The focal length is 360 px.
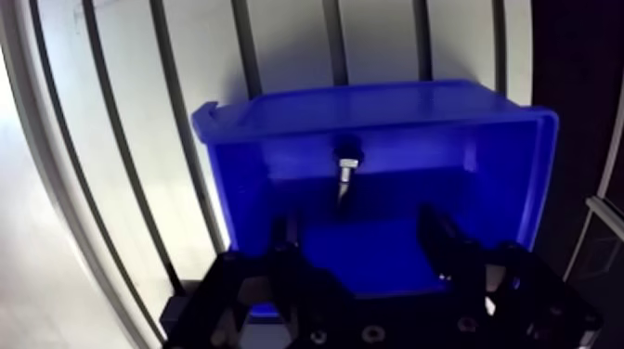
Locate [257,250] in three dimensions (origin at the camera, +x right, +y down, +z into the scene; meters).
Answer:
(-0.025, 0.045, 0.217)

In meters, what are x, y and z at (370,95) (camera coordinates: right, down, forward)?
(0.037, -0.043, 0.177)

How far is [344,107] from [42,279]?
0.336 metres

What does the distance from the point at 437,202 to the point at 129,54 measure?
8.65 inches

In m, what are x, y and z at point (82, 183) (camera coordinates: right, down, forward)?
(-0.169, 0.004, 0.242)

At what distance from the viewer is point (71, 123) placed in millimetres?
217

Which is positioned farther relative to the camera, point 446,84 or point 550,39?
point 550,39

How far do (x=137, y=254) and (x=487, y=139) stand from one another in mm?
269

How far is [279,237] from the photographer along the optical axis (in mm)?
144

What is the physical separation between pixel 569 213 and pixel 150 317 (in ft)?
5.399

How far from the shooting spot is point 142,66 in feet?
0.649

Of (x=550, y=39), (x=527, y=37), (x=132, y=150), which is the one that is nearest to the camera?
(x=527, y=37)

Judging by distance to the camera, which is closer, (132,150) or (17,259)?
(132,150)

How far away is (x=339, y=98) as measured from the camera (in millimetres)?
177

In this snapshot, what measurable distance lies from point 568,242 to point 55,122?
6.131 ft

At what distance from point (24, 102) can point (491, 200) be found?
0.326 metres

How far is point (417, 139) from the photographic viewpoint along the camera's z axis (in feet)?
0.681

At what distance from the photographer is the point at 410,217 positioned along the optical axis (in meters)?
0.222

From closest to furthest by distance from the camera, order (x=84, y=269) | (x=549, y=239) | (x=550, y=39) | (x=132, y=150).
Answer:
(x=132, y=150), (x=84, y=269), (x=550, y=39), (x=549, y=239)

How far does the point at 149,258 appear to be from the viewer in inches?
10.52

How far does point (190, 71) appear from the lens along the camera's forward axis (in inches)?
7.84

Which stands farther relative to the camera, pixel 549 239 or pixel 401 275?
pixel 549 239

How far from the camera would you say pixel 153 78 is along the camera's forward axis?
20.1 centimetres
